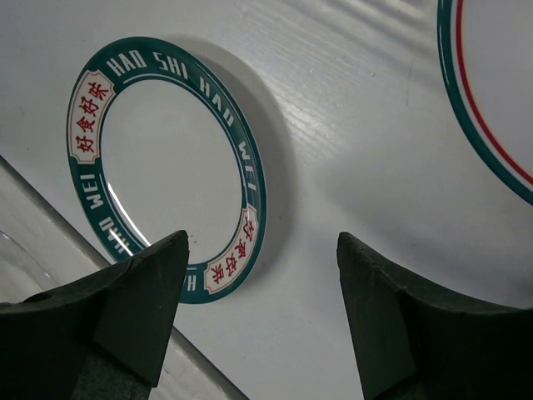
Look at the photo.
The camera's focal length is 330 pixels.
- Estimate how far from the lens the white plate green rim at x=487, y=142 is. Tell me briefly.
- 5.5 inches.
